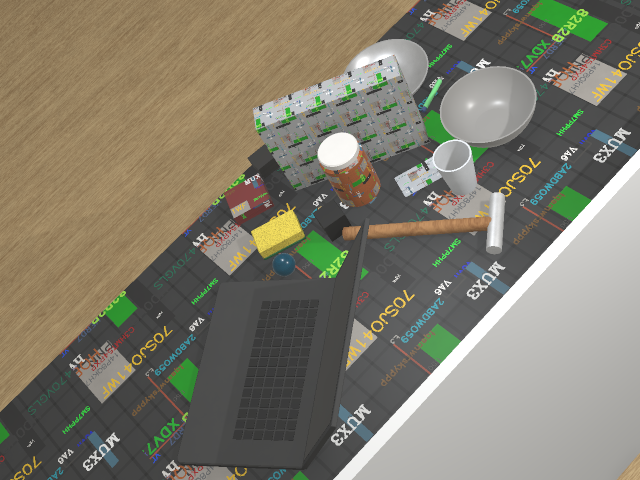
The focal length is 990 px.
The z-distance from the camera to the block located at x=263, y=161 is 6.4ft.
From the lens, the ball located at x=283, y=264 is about 5.9ft away.
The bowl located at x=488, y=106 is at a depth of 6.1ft.
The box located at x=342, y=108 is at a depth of 5.8ft.
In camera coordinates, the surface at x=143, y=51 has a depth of 11.0ft.
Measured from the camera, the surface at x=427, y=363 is 5.3ft away.
